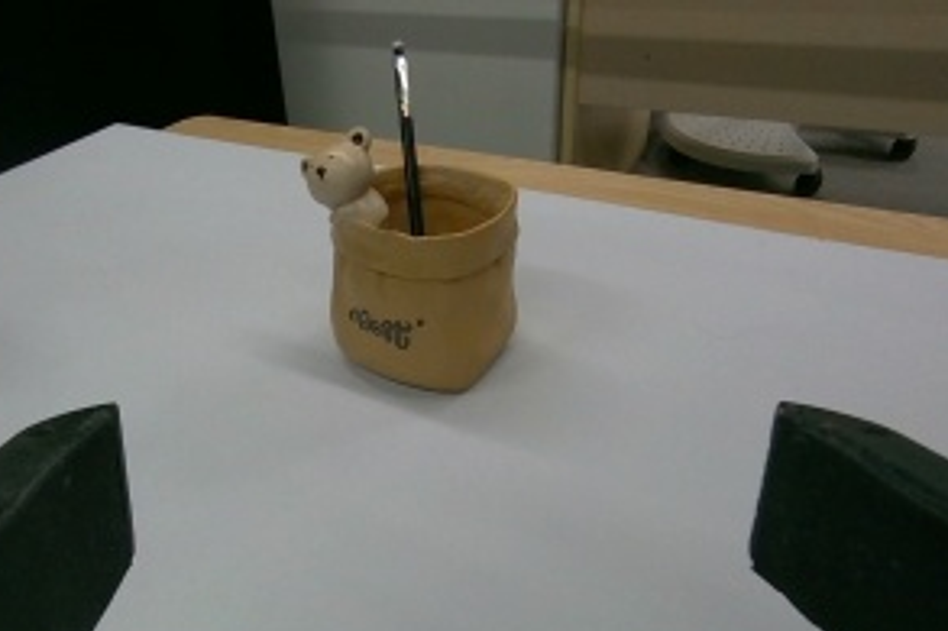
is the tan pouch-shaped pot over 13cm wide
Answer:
no
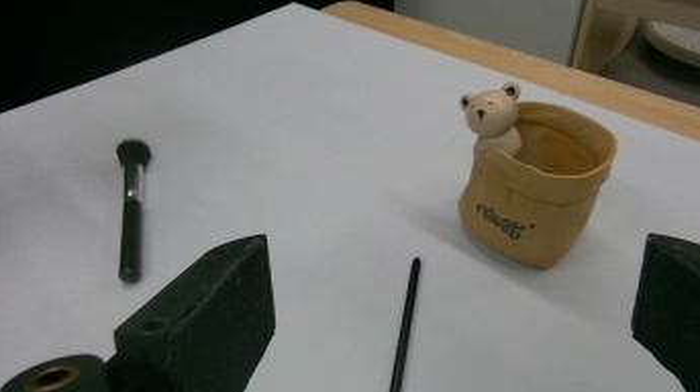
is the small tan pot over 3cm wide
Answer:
yes
